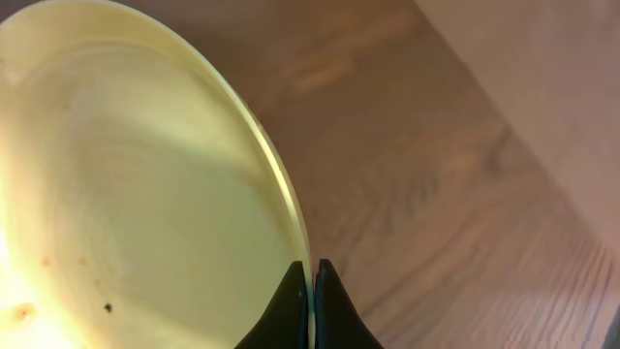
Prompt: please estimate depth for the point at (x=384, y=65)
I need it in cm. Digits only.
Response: 40.6

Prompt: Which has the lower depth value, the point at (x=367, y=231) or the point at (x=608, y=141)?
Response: point at (x=367, y=231)

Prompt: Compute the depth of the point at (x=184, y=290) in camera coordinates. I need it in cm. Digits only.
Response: 11.9

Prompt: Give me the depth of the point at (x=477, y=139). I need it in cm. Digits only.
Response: 41.8

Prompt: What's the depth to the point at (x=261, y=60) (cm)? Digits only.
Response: 34.5

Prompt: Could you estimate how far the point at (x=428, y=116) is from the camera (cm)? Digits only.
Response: 40.3

